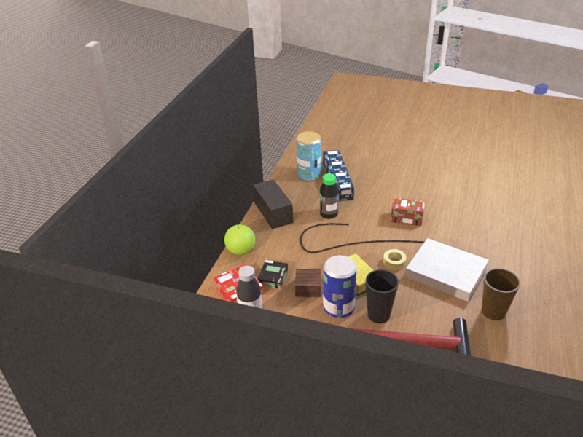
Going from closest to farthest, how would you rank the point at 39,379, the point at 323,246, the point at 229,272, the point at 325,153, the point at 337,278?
the point at 39,379 < the point at 337,278 < the point at 229,272 < the point at 323,246 < the point at 325,153

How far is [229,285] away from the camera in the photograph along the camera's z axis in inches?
49.48

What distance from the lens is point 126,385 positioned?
67.1 centimetres

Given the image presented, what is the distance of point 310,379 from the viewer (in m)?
0.552

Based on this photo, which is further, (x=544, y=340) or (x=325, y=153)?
(x=325, y=153)

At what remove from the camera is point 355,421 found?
1.869 ft

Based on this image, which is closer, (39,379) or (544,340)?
(39,379)

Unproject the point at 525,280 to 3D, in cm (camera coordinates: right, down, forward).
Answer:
(51.0, 13.6, 128.2)

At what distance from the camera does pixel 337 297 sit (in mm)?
1170

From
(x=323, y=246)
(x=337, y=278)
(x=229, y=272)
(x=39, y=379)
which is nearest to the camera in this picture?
(x=39, y=379)

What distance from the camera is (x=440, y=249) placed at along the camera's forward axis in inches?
52.38

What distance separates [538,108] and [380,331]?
1126mm

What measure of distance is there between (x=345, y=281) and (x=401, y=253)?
0.800ft

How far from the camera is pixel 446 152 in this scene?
5.580 feet

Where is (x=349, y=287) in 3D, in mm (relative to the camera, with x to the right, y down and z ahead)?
(114, 136, 1158)

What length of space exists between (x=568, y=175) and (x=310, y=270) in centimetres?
80.8

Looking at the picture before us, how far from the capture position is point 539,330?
1.172 meters

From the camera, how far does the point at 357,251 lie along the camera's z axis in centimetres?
137.3

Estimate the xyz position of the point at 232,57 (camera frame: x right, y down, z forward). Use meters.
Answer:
(-0.204, -0.559, 2.041)

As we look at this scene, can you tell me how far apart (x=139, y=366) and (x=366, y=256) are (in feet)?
2.634

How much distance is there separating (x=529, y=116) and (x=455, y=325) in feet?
3.187

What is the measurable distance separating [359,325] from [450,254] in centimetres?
28.5
